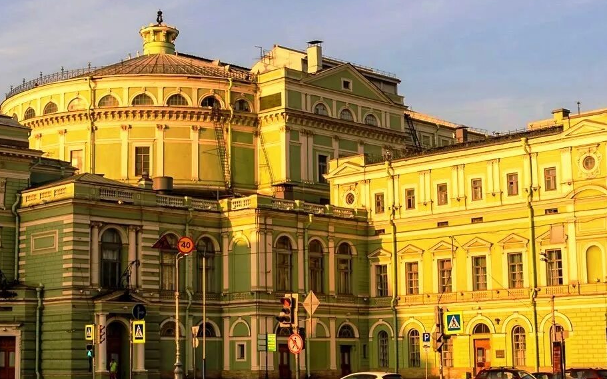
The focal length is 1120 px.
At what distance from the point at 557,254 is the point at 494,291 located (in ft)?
15.9

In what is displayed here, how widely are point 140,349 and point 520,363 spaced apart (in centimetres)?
2349

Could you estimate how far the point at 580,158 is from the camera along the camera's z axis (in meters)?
69.5

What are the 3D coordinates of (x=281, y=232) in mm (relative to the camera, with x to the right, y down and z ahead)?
(-1510, 2907, 75764)

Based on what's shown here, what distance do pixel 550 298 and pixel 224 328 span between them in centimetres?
2110

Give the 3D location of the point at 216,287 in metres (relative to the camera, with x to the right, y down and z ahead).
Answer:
(-5.87, 6.62, 75.96)

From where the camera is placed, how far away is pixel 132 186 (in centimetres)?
7364

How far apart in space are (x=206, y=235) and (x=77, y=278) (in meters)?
10.7

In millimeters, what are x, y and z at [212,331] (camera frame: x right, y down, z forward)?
(-6088, 9495, 75307)

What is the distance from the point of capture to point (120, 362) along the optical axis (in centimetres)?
7027

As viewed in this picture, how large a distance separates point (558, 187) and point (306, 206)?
56.4ft

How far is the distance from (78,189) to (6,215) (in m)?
7.29

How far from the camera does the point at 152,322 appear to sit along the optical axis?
71722mm

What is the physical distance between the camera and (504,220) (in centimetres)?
7304

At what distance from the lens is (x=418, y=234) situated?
257 feet

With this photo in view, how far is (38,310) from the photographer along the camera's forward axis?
70634 mm

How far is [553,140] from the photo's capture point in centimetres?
7074

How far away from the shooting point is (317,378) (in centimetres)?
7426
